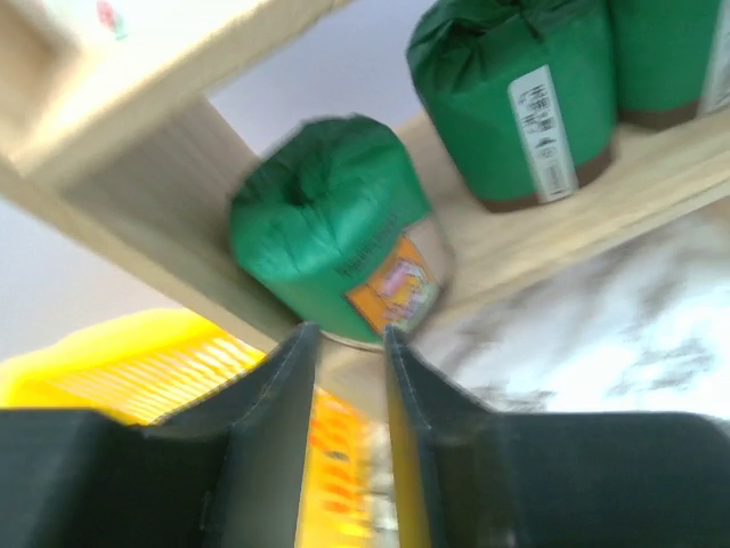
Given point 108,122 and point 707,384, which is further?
point 707,384

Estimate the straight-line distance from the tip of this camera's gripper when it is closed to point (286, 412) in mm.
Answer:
51

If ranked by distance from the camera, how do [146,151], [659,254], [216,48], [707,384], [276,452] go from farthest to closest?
1. [659,254]
2. [707,384]
3. [146,151]
4. [216,48]
5. [276,452]

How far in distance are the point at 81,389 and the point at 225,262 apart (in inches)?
12.36

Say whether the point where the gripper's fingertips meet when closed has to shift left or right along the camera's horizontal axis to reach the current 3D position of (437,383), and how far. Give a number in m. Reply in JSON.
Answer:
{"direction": "right", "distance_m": 0.021}

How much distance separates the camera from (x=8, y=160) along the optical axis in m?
0.15

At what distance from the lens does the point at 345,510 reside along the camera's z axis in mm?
415

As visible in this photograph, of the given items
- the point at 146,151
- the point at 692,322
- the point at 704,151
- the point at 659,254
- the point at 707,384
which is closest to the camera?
the point at 146,151

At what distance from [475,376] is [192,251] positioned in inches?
13.75

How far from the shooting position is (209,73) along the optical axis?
0.15 metres

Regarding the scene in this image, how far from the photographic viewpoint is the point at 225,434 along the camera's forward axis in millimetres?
62

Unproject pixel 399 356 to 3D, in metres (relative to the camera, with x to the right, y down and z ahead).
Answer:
(0.008, 0.019, 0.113)

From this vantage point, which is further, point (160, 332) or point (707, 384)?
point (707, 384)

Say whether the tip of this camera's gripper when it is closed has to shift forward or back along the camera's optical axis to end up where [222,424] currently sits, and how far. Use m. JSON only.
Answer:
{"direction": "back", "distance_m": 0.079}

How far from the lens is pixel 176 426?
0.223ft

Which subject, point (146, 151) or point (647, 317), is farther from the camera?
point (647, 317)

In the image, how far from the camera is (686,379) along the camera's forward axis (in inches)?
15.94

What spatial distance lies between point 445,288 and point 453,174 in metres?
0.10

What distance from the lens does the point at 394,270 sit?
242 millimetres

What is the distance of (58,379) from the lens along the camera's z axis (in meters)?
0.44

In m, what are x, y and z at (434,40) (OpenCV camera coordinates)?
(0.037, -0.132, 0.246)

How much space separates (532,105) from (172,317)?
304 millimetres

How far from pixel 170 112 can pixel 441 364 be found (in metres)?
0.42

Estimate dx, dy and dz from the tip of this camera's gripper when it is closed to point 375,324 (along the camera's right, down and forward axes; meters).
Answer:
(0.011, 0.007, 0.110)

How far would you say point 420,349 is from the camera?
528 mm

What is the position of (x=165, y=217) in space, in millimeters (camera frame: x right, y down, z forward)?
(-101, -31, 223)

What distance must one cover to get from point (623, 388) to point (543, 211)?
22.8 centimetres
